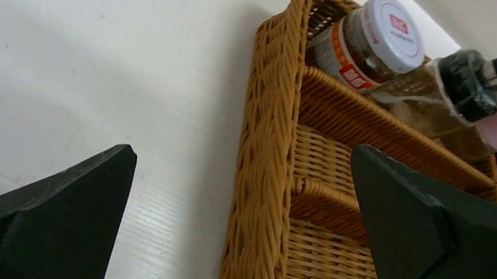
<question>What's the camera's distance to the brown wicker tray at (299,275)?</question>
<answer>roughly 25.6 centimetres</answer>
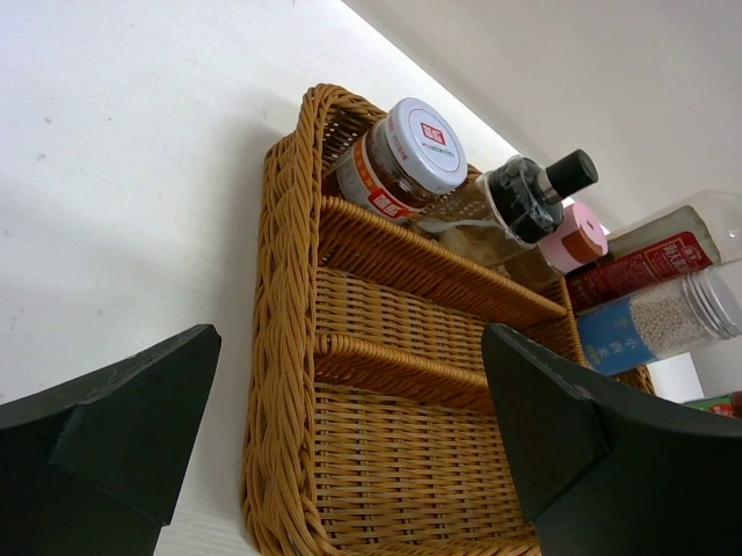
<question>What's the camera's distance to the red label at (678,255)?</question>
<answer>roughly 37.0 centimetres</answer>
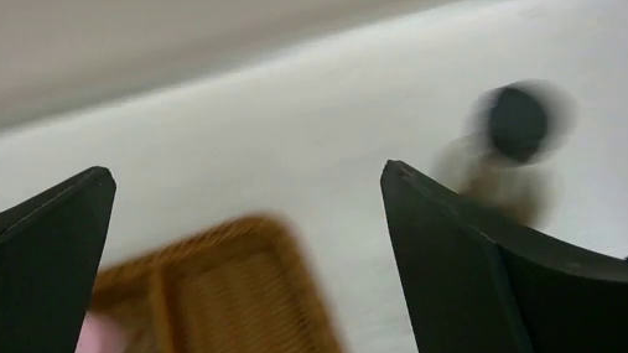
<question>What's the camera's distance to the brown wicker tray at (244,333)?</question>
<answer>roughly 41.0 centimetres</answer>
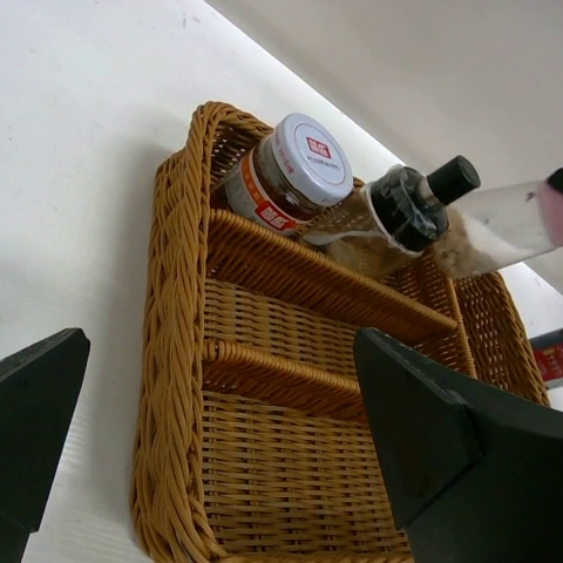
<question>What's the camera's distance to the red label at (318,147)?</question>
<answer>roughly 28.3 centimetres</answer>
